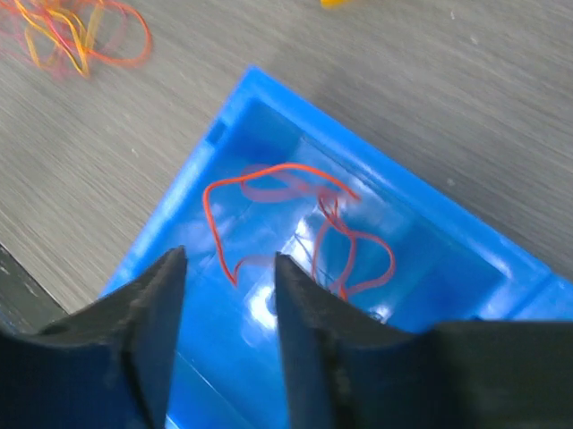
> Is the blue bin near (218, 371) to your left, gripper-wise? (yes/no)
Yes
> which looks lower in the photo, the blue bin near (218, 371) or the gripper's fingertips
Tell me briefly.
In the photo, the blue bin near (218, 371) appears lower than the gripper's fingertips.
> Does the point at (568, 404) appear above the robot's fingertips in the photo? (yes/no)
No.
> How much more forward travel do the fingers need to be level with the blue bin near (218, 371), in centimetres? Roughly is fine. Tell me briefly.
Around 2cm to go.
